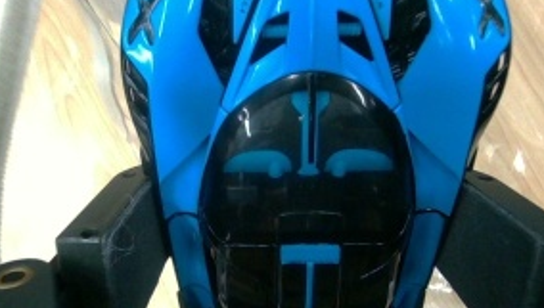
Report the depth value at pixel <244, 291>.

about 8.5 cm

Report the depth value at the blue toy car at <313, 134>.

about 7.7 cm

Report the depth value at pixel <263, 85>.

about 7.6 cm

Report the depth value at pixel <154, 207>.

about 8.6 cm

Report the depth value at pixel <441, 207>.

about 8.6 cm

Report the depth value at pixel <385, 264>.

about 8.5 cm

